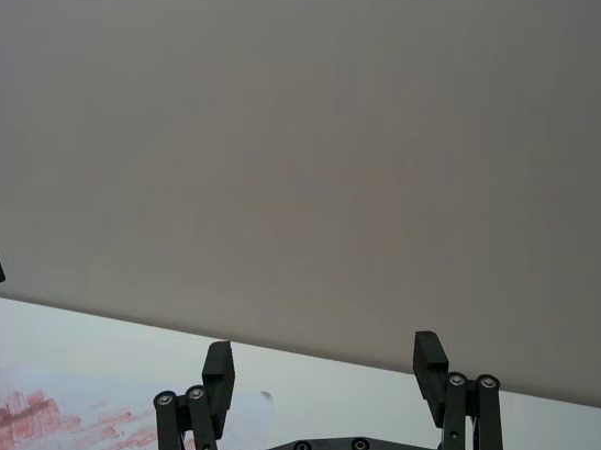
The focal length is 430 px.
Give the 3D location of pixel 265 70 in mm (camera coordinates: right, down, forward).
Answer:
(-28, -125, 353)

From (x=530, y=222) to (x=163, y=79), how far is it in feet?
1.10

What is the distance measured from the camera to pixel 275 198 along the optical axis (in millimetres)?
396

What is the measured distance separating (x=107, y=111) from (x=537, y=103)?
364 millimetres

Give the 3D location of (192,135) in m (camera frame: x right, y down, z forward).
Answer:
(-0.095, -0.079, 0.389)

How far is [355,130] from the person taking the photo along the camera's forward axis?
0.35 m

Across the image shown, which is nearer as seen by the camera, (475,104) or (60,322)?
(475,104)

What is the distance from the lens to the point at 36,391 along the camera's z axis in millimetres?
380

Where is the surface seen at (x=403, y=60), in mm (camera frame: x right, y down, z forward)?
(77, -123, 323)

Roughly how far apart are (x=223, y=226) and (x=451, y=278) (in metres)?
0.22

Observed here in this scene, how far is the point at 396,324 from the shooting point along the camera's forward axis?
425 millimetres

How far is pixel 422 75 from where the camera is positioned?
0.32 m

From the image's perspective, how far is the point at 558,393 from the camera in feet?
1.37

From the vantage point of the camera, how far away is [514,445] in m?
0.34

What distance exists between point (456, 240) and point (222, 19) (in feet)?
0.88

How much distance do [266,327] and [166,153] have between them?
206mm

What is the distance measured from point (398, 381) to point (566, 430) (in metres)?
0.15

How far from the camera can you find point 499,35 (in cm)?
30.6

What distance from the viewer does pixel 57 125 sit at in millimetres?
425
